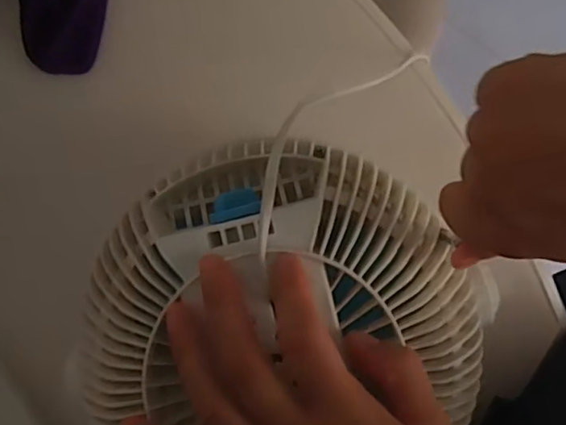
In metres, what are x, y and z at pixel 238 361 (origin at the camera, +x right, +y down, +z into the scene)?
(-0.017, 0.058, 0.224)

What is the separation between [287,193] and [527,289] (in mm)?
182

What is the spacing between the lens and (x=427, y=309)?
0.26 m

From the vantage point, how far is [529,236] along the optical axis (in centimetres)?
21.0

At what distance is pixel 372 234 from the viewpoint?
0.27 m

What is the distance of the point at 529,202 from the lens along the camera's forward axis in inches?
8.22

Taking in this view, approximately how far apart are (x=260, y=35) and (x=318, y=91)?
0.06 metres

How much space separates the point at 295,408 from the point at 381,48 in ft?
0.83

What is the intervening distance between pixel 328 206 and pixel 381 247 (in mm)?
30

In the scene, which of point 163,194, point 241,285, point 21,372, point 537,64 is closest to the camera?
point 537,64

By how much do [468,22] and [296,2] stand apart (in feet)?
2.70

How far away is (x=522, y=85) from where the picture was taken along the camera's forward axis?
0.688 ft

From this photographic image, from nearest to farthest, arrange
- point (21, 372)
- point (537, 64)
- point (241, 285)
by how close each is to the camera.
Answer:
point (537, 64), point (241, 285), point (21, 372)

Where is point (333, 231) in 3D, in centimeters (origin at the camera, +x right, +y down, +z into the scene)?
(2.3, 0.9, 25.8)

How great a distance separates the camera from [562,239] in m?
0.21

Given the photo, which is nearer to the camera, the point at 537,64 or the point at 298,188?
the point at 537,64

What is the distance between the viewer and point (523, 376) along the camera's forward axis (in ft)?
1.21

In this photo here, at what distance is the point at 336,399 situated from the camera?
0.22m

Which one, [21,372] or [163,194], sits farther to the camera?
[21,372]

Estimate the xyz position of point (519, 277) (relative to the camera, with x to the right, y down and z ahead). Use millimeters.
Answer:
(156, 42, 376)

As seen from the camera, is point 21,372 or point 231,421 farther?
point 21,372

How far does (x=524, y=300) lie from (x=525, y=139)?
0.20 meters

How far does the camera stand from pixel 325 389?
0.730 feet
